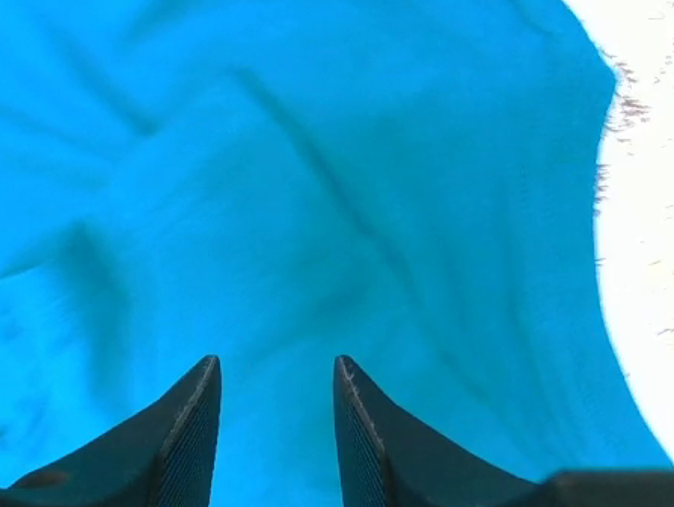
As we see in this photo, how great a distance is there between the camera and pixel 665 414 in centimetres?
21.2

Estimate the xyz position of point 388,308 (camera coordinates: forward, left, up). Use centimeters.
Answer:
(21.9, -1.8, -2.0)

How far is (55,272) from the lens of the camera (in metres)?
0.236

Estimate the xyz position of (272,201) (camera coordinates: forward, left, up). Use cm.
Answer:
(21.8, 2.4, 1.9)

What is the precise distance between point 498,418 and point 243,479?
0.106 meters

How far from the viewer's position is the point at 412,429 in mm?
96

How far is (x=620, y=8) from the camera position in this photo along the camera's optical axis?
19.2 centimetres

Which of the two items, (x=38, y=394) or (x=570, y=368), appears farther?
(x=38, y=394)

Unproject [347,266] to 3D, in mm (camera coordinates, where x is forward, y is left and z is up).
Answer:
(218, -4, -5)

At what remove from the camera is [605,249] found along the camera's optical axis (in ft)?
0.672

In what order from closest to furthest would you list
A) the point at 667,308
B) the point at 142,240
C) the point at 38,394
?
the point at 667,308 → the point at 142,240 → the point at 38,394

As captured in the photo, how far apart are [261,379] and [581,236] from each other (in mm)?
127

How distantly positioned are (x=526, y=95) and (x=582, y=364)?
0.094m

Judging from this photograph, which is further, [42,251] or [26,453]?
[26,453]

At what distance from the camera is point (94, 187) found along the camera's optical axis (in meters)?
0.227

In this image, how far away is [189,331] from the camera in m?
0.232

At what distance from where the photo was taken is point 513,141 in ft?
0.666

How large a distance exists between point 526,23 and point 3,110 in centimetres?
19.4

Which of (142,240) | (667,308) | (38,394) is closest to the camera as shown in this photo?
(667,308)

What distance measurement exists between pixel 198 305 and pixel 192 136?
65mm

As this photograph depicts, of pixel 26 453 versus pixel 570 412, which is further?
pixel 26 453

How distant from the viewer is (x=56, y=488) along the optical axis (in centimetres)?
6.4

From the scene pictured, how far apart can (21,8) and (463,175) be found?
0.174m
